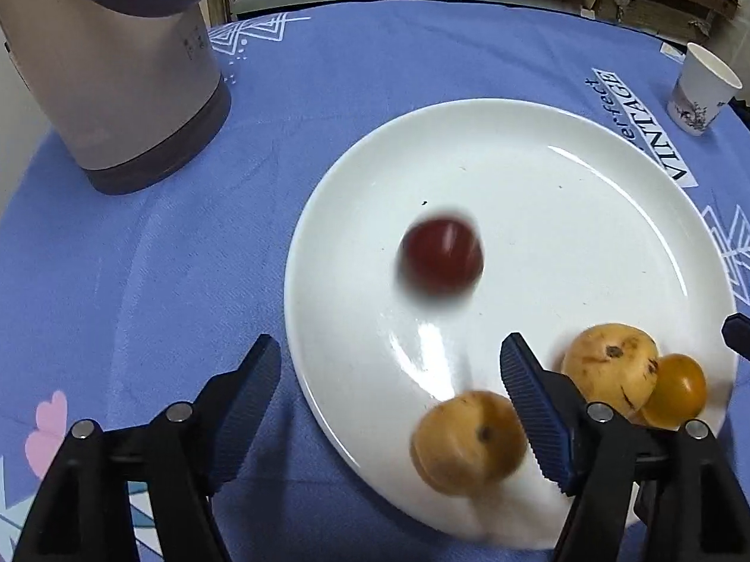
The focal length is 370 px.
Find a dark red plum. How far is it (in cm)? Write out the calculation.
Position in the image: (441, 255)
Edges: (441, 214), (441, 299)
Span in pixels = 299 - 214 = 85 px
Physical span ~ 4.0 cm
Distance from the camera = focal length * physical span / span in pixels = 370 * 4.0 / 85 = 17.4 cm
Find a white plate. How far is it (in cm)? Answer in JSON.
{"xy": [597, 208], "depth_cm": 21.7}
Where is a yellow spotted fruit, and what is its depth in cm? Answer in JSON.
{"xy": [610, 364], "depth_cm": 13.1}
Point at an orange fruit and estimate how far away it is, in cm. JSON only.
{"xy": [677, 388], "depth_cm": 11.9}
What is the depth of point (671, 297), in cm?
18.0
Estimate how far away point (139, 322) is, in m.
0.180
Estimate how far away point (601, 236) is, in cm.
20.7
